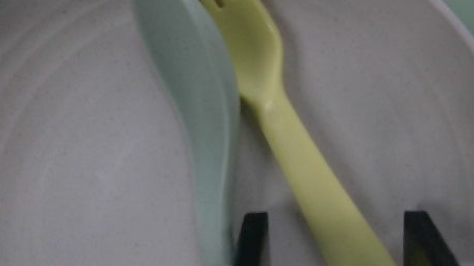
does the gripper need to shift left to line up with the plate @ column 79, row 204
yes

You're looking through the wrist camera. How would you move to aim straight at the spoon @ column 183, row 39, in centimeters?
Slide 5.2 cm to the left and 6.6 cm up.

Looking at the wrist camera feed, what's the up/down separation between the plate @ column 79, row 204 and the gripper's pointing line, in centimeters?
Go 0.9 cm up.

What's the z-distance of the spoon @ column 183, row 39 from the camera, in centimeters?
Maybe 16.6 cm.

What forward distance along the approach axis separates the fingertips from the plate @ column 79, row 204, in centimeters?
Still 0.7 cm.

